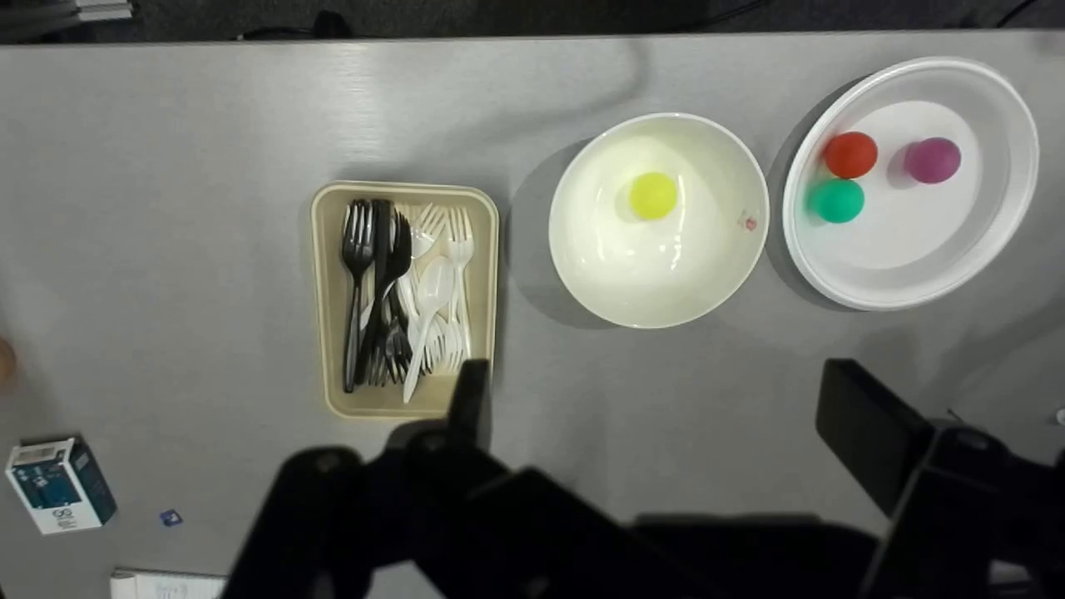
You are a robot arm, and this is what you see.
Quick check: width of the white bowl at (649, 271)? No need to be exact. Reply in plain English.

Close to 0.18 m.

Find the true width of the yellow ball at (652, 196). No need to be exact. Reply in plain English.

0.04 m

